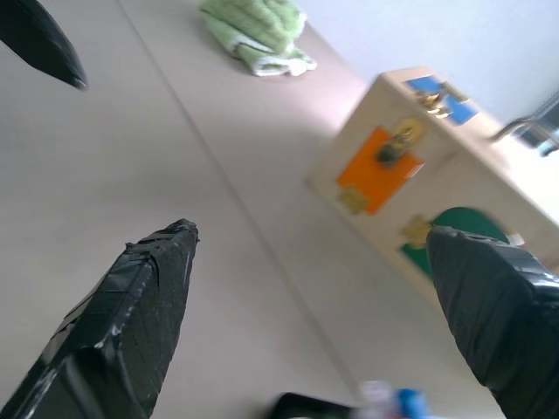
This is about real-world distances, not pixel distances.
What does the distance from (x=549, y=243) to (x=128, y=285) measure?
281 mm

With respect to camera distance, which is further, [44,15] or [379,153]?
[379,153]

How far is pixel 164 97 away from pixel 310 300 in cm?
25.2

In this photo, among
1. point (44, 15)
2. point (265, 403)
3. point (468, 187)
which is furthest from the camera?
point (468, 187)

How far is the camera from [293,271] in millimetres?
286

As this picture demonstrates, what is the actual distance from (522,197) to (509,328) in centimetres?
22.2

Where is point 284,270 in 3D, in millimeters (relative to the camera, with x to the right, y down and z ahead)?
(8, 49, 283)

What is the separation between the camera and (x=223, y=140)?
35.2 cm

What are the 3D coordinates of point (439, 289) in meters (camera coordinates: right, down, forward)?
(0.045, 0.022, 0.093)

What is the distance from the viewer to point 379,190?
312 millimetres

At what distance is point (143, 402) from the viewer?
0.066 m

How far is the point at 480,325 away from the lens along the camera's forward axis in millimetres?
73

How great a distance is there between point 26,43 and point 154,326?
0.172m

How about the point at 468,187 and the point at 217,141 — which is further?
the point at 217,141

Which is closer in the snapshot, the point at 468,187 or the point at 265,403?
the point at 265,403

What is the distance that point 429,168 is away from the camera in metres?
0.277

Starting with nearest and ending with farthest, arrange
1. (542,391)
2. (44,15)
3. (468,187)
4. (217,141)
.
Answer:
1. (542,391)
2. (44,15)
3. (468,187)
4. (217,141)

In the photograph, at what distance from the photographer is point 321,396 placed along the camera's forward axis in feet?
0.745

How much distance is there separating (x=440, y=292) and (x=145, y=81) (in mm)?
360

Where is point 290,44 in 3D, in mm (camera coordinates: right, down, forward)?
(24, -249, 513)

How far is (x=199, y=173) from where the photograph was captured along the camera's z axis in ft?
1.016

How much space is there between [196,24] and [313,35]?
293 mm

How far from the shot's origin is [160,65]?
0.393 m
